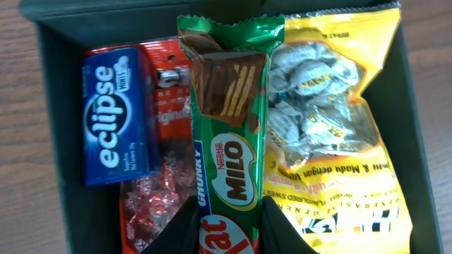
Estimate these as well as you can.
Would the test x > width / 2 evaluate to true for the box at (80, 25)?
(a) yes
(b) no
Answer: b
Suppose the green-and-red KitKat Milo bar and the yellow packet at (335, 191) were shifted, keeping their distances from the camera, so it looked straight through both. Which would be at the back, the yellow packet at (335, 191) or the green-and-red KitKat Milo bar?
(a) the green-and-red KitKat Milo bar
(b) the yellow packet
Answer: b
If this photo were mirrored left-to-right, would the green-and-red KitKat Milo bar appear on the right or left of the yellow packet at (335, 191)?
(a) right
(b) left
Answer: a
If the arms must not cross, with one working from the image's left and the other from its right, which object goes to the left arm, the yellow packet at (335, 191) or the green-and-red KitKat Milo bar?
(a) the green-and-red KitKat Milo bar
(b) the yellow packet
Answer: a
To move the box at (80, 25) off the picture by the shortest route, should it be slid left or right?
(a) left
(b) right
Answer: a
If the green-and-red KitKat Milo bar and the blue packet at (120, 128) swapped places, would the green-and-red KitKat Milo bar end up closer to the camera than it is now?
(a) no
(b) yes
Answer: a
